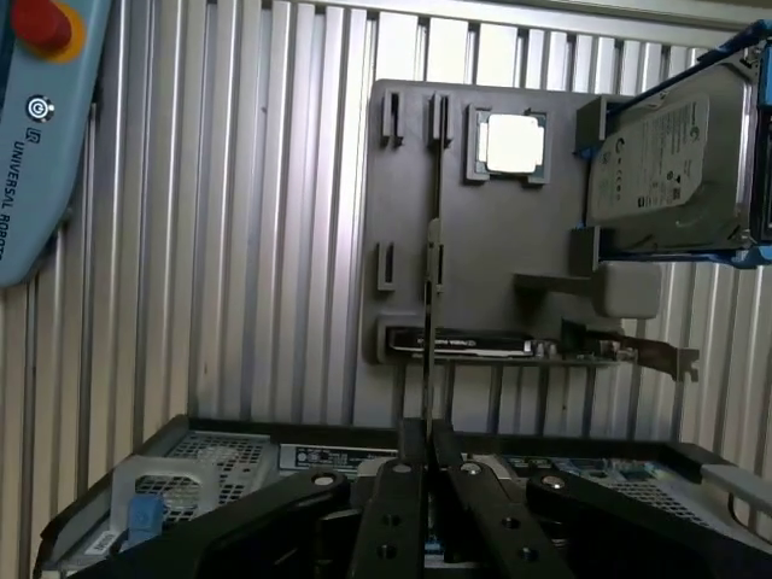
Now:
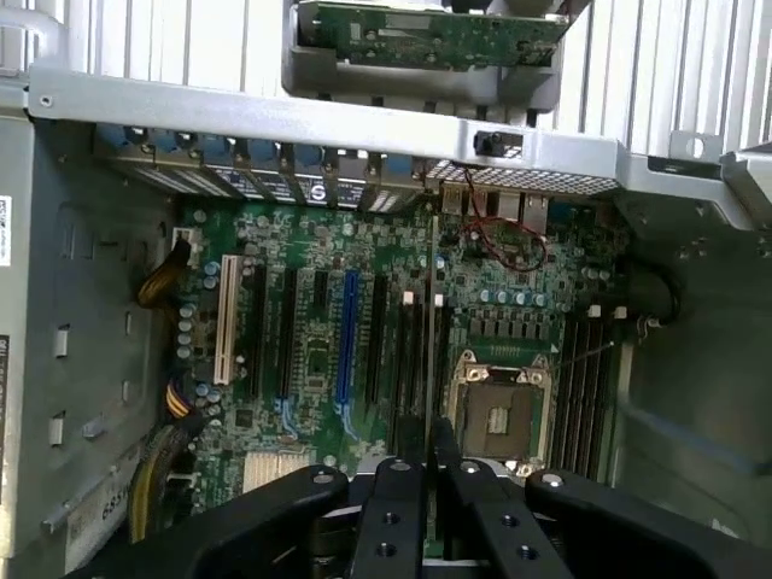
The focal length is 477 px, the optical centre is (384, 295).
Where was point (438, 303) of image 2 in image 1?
hidden
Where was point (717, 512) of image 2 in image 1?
out of view
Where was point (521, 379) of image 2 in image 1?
out of view
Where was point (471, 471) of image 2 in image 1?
on the gripper
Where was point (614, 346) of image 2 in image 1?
out of view
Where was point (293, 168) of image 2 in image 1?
hidden
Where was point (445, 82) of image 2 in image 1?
hidden
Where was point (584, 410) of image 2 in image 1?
out of view
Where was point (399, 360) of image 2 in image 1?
out of view
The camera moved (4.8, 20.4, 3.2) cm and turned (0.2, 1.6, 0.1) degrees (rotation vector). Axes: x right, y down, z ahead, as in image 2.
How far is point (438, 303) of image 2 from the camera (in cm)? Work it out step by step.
Same point in image 1: hidden, so can't triangulate
Depth ~ 32.6 cm
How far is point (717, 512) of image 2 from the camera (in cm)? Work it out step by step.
Same point in image 1: out of view, so can't triangulate
Depth ~ 26.9 cm
